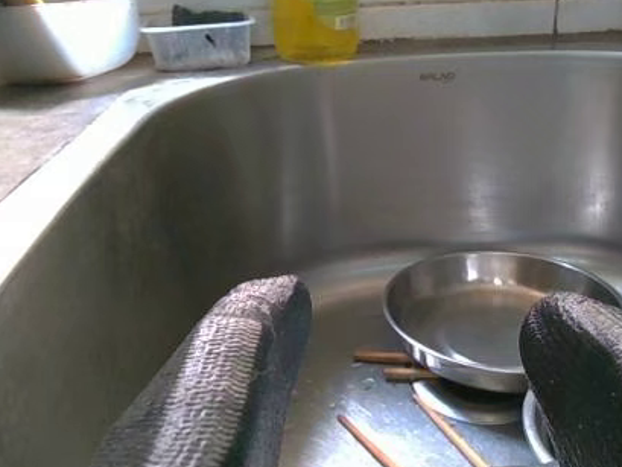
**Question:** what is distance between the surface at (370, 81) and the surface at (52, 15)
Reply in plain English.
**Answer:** Just about 229 mm.

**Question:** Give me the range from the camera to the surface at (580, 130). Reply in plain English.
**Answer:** About 493 mm.

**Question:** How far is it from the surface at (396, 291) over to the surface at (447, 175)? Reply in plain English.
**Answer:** roughly 115 mm

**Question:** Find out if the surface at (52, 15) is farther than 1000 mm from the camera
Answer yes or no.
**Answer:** no

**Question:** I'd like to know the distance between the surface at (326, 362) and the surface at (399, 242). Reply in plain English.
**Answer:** About 141 mm apart.

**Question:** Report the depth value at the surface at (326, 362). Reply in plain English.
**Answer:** 466 mm or so.

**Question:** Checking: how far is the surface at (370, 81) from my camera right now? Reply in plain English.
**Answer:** 500 mm, roughly.

